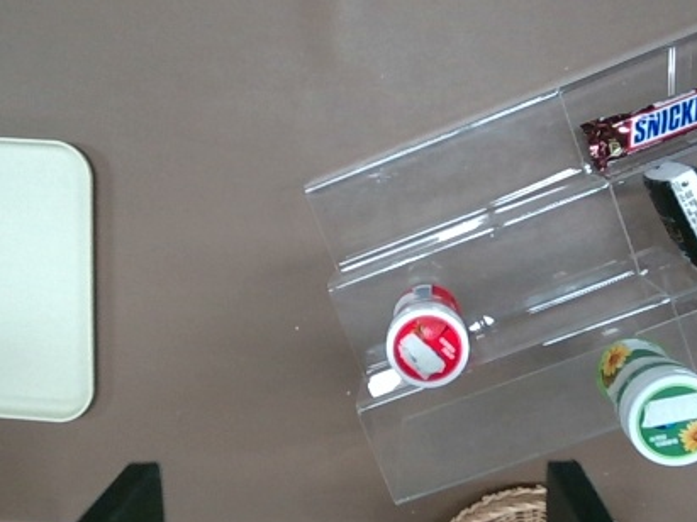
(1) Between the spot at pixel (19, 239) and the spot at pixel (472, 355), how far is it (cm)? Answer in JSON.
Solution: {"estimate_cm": 41.3}
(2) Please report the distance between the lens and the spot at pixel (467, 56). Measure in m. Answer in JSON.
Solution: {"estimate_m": 0.547}
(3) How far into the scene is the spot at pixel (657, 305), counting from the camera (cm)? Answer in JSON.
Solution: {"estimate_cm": 45.2}
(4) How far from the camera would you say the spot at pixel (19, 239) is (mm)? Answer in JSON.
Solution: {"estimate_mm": 629}
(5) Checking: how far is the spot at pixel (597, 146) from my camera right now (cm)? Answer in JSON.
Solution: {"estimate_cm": 47.8}
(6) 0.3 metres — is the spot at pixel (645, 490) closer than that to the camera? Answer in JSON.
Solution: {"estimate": false}
